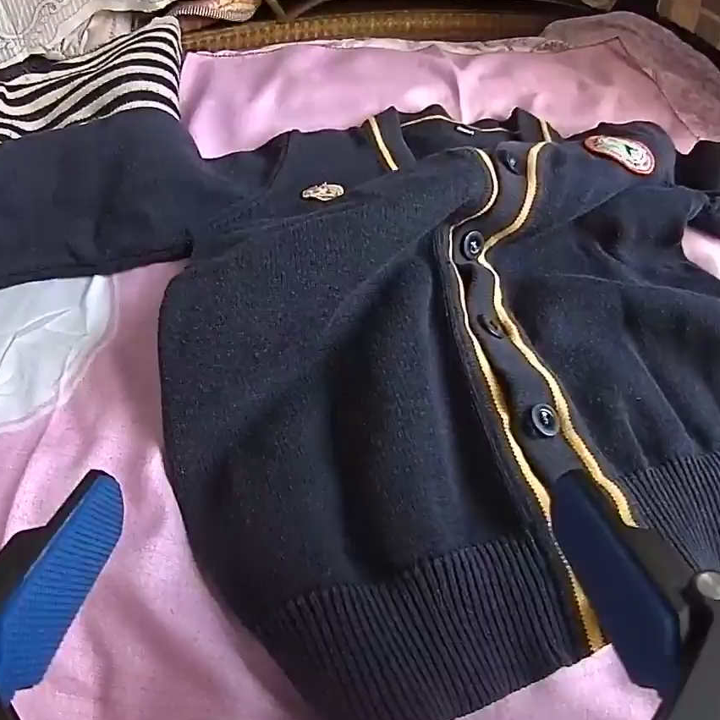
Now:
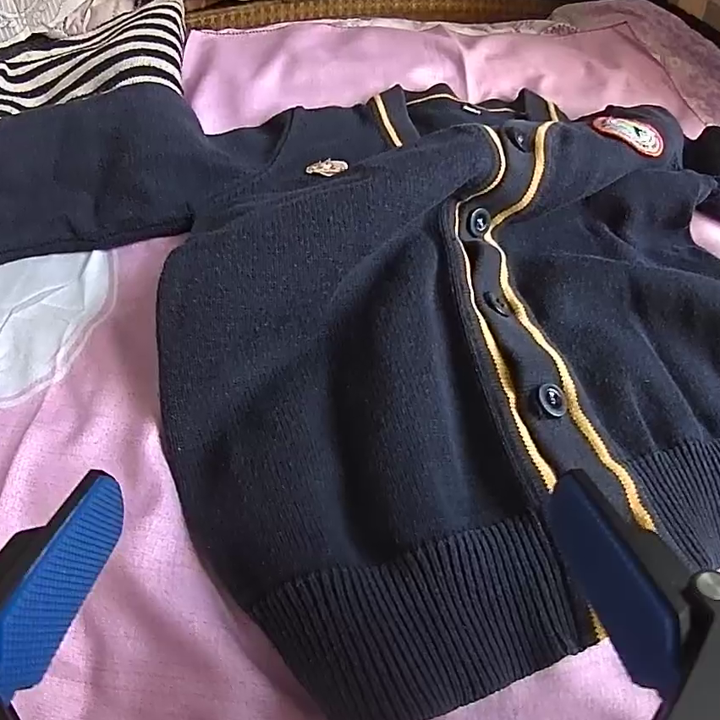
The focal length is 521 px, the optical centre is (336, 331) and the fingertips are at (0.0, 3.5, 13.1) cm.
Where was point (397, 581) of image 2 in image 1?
[395, 598]
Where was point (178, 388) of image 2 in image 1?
[181, 414]
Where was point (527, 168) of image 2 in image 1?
[519, 191]
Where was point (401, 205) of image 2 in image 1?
[395, 231]
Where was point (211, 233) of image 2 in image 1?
[211, 261]
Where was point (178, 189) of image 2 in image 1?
[177, 214]
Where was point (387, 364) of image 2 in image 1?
[384, 388]
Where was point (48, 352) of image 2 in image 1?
[52, 377]
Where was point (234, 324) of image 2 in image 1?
[234, 350]
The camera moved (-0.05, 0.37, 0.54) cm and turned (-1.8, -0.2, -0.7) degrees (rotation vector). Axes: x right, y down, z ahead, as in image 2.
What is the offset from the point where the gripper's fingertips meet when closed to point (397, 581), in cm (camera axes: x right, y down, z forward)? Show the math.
In image 1: (395, 598)
Lens distortion: too large to triangulate
Estimated depth ≈ 14.7 cm
Right of the camera ≈ 1.9 cm
Down from the camera ≈ 7.7 cm
Offset = (right, down, depth) - fingertips = (1.9, 7.7, 14.7) - (0.0, 3.5, 13.1) = (1.9, 4.2, 1.6) cm
Between the fingers? no
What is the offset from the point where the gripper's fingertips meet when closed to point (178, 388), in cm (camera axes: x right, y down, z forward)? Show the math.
In image 1: (181, 414)
Lens distortion: small
Corrected for the turn = (181, 414) rotated by (1.8, 0.2, 0.7) degrees = (183, 395)
Parallax in y = 395 - 388 = 7 px, too small to triangulate
Estimated depth ≈ 18.9 cm
Right of the camera ≈ -5.9 cm
Down from the camera ≈ 2.2 cm
Offset = (right, down, depth) - fingertips = (-5.9, 2.2, 18.9) - (0.0, 3.5, 13.1) = (-5.9, -1.3, 5.8) cm
Between the fingers? no
